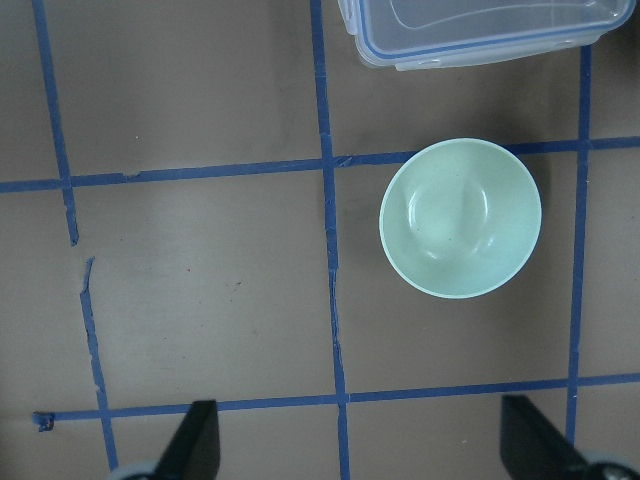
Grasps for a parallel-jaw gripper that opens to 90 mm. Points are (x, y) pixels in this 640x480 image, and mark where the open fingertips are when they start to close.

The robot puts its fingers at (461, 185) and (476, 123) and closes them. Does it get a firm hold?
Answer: Yes

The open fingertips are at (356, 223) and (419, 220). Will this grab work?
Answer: Yes

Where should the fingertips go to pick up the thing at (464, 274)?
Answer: [[467, 241], [483, 300]]

